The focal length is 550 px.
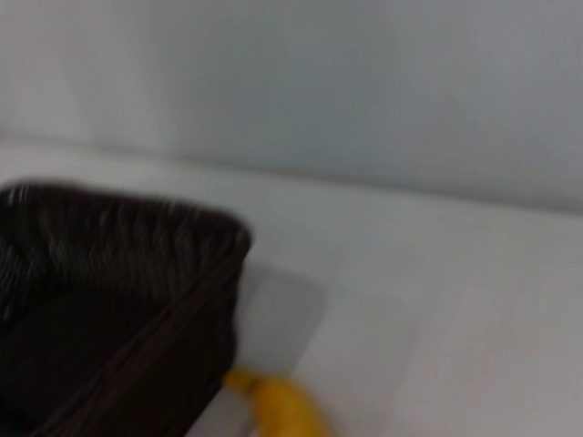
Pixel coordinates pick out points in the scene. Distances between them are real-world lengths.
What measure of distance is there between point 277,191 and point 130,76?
0.782 ft

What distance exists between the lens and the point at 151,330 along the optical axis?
311 mm

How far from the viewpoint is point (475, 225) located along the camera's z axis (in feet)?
1.594

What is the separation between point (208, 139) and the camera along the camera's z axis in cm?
67.6

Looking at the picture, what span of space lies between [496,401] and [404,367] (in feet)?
0.215

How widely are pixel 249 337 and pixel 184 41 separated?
1.063 ft

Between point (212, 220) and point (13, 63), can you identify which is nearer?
point (212, 220)

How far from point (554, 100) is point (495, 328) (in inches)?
7.49

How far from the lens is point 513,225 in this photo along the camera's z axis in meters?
0.477

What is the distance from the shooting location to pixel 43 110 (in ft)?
2.596

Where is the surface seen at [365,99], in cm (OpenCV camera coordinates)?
(6.5, -11.5, 52.8)

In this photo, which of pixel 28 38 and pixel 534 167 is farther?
pixel 28 38

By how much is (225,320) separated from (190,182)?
319 mm

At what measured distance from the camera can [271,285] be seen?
1.612 feet

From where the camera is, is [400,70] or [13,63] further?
[13,63]

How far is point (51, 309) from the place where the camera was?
49.9cm

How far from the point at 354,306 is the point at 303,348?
5.3 centimetres

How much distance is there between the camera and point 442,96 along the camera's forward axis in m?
0.490

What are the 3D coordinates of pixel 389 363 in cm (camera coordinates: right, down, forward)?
(6.6, 10.4, 40.0)

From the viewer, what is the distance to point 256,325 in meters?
0.459

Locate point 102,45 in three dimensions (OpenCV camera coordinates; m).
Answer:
(-0.232, -0.208, 0.661)
